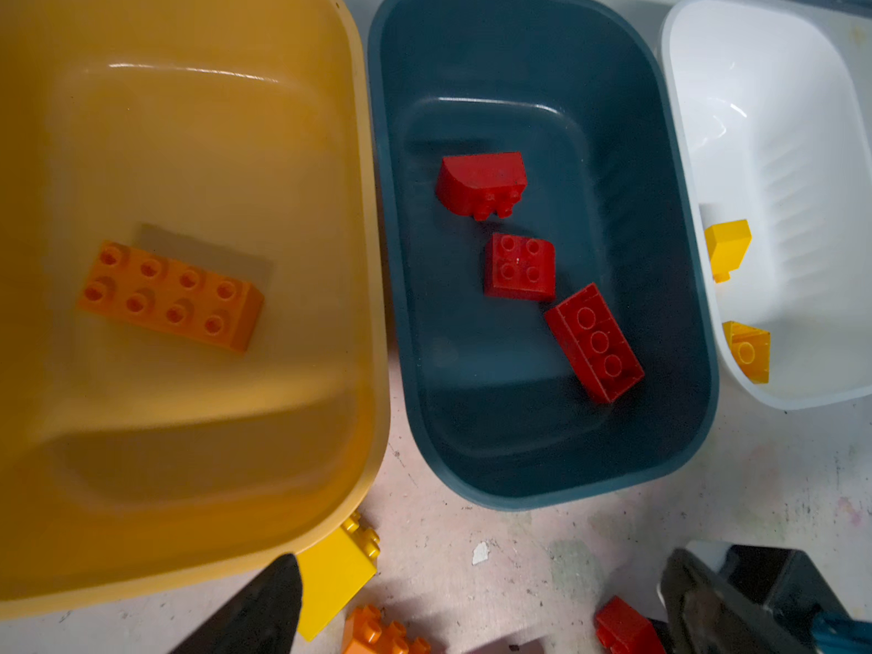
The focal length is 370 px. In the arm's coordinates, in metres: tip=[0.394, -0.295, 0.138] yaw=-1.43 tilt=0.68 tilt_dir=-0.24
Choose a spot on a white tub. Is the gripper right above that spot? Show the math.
White tub: pixel (765, 109)
Going straight down, the gripper lands at: (415, 481)
Offset right in the image ≈ 0.257 m
Offset up in the image ≈ 0.249 m
Image right, in the arm's axes = (cos(yaw), sin(yaw)) = (cos(-1.43), sin(-1.43)) = (0.140, -0.990)
Image up, in the arm's axes = (-sin(yaw), cos(yaw)) = (0.990, 0.140)
Move = offset right × image right + offset up × image up = 0.257 × (0.140, -0.990) + 0.249 × (0.990, 0.140) = (0.282, -0.220) m
Goal = tip + move = (0.394, -0.295) + (0.282, -0.220) = (0.676, -0.515) m
Length of the move = √(0.282² + (-0.220)²) = 0.358 m
Lined up (within 0.02 m)? 0.358 ≥ 0.02, so no
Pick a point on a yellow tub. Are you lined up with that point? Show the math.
Yellow tub: pixel (169, 116)
Going straight down, the gripper lands at: (415, 481)
Offset right in the image ≈ -0.134 m
Offset up in the image ≈ 0.183 m
Image right, in the arm's axes = (cos(yaw), sin(yaw)) = (cos(-1.43), sin(-1.43)) = (0.140, -0.990)
Image up, in the arm's axes = (-sin(yaw), cos(yaw)) = (0.990, 0.140)
Move = offset right × image right + offset up × image up = -0.134 × (0.140, -0.990) + 0.183 × (0.990, 0.140) = (0.162, 0.158) m
Goal = tip + move = (0.394, -0.295) + (0.162, 0.158) = (0.556, -0.137) m
Length of the move = √(0.162² + 0.158²) = 0.226 m
Lined up (within 0.02 m)? 0.226 ≥ 0.02, so no
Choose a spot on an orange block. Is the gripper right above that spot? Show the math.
Orange block: pixel (143, 289)
Going straight down, the gripper lands at: (415, 481)
Offset right in the image ≈ -0.128 m
Offset up in the image ≈ 0.090 m
Image right, in the arm's axes = (cos(yaw), sin(yaw)) = (cos(-1.43), sin(-1.43)) = (0.140, -0.990)
Image up, in the arm's axes = (-sin(yaw), cos(yaw)) = (0.990, 0.140)
Move = offset right × image right + offset up × image up = -0.128 × (0.140, -0.990) + 0.090 × (0.990, 0.140) = (0.071, 0.139) m
Goal = tip + move = (0.394, -0.295) + (0.071, 0.139) = (0.465, -0.156) m
Length of the move = √(0.071² + 0.139²) = 0.156 m
Lined up (within 0.02 m)? 0.156 ≥ 0.02, so no
